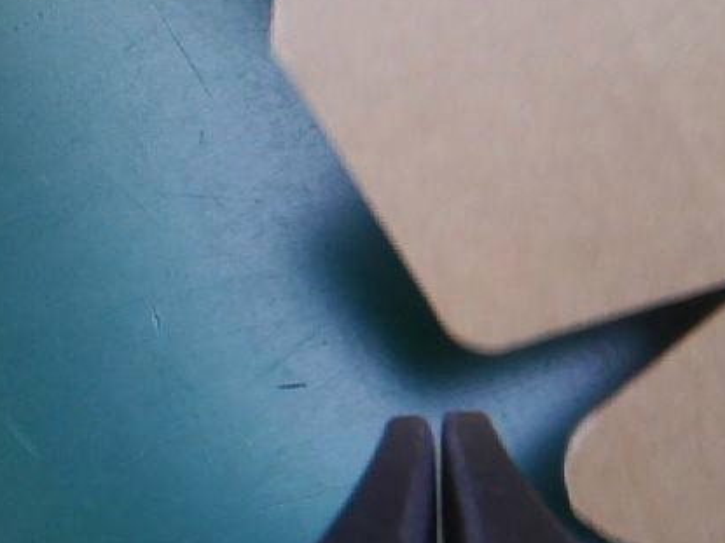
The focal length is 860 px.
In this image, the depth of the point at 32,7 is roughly 33.6 cm.
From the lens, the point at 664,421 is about 28.7 cm away.
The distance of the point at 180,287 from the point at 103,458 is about 6.1 cm.
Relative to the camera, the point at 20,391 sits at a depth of 29.6 cm.
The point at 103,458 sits 29.2 cm from the camera.
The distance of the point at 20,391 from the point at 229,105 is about 12.4 cm.
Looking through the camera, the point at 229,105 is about 33.0 cm away.
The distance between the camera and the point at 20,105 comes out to 32.5 cm.
